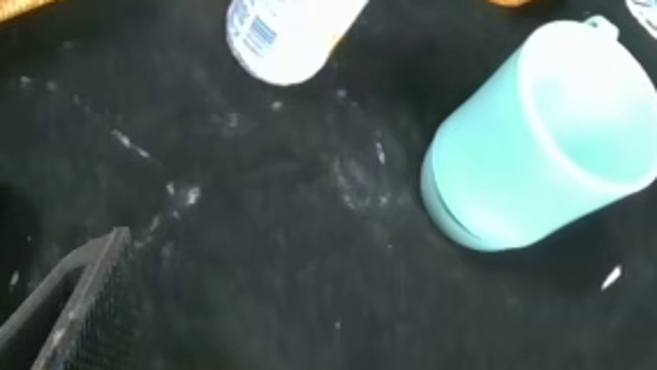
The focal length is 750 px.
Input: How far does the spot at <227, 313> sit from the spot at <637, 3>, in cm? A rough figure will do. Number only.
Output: 37
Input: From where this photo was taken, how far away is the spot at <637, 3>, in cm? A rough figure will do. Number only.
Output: 51
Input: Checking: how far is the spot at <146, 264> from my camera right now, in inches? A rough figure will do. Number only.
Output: 12
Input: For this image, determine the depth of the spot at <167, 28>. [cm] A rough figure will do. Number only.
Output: 35
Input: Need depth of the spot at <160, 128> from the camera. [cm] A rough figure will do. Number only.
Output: 33
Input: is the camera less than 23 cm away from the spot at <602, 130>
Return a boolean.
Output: False
